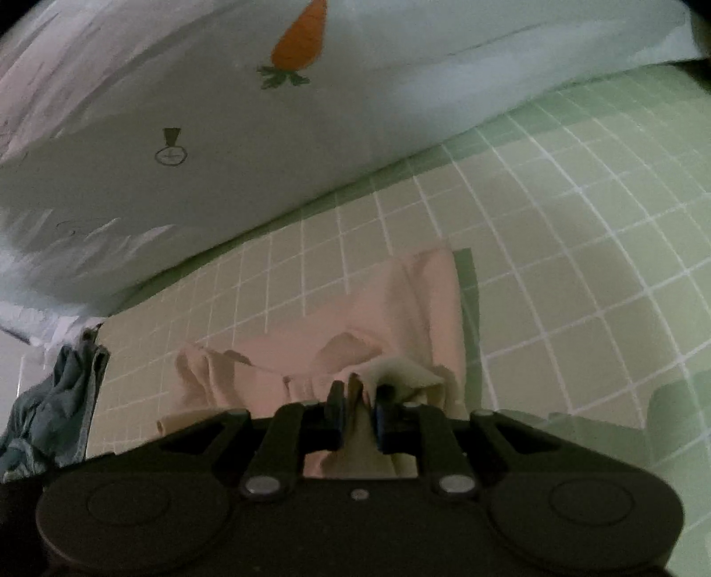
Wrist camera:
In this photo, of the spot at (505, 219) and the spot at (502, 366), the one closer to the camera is the spot at (502, 366).
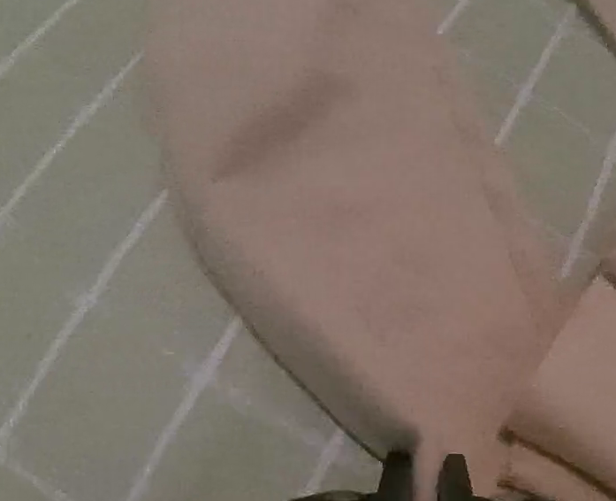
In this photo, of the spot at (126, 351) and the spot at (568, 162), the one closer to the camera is the spot at (126, 351).
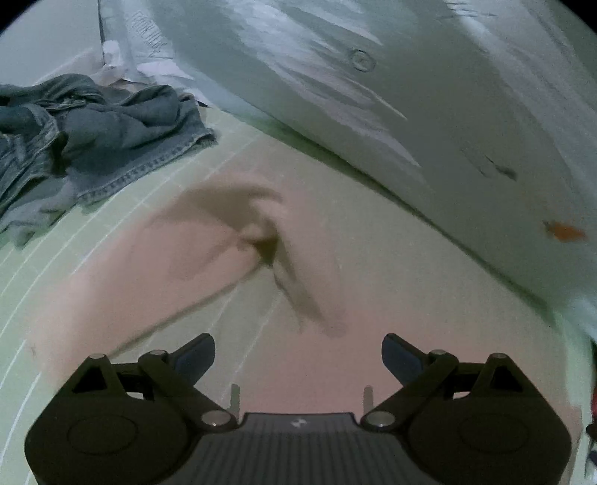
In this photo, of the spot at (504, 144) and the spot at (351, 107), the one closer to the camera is the spot at (504, 144).
